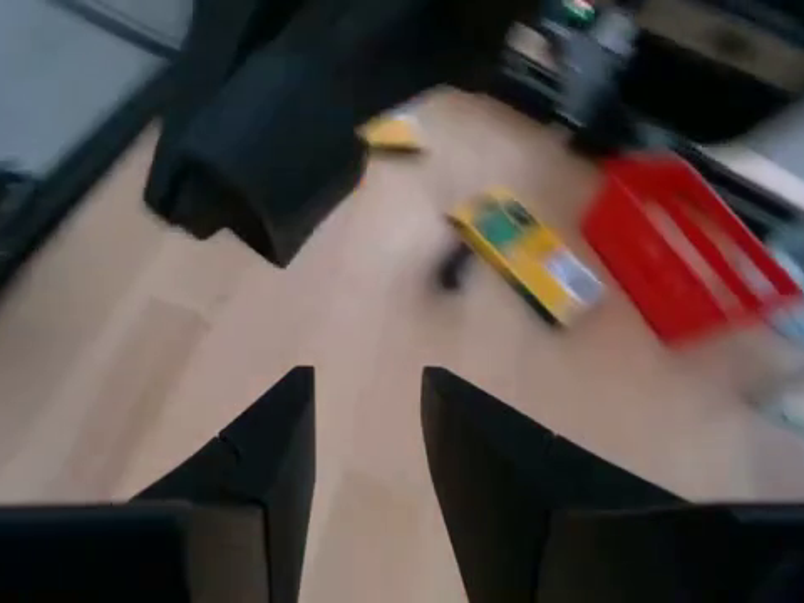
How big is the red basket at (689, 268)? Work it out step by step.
True span ≈ 14.4 cm
Opposite edges: (605, 169), (738, 322)
Apparent span = √((738 − 605)² + (322 − 169)²) = 203 px
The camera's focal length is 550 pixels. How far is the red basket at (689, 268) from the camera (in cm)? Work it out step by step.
Distance from the camera = focal length × true span ÷ apparent span = 550 × 14.4 ÷ 203 = 39.0 cm
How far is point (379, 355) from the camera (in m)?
0.320
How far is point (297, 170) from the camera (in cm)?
9.6
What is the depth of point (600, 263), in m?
0.444
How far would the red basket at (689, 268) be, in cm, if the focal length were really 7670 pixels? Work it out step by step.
Distance from the camera = focal length × true span ÷ apparent span = 7670 × 14.4 ÷ 203 = 544.1 cm
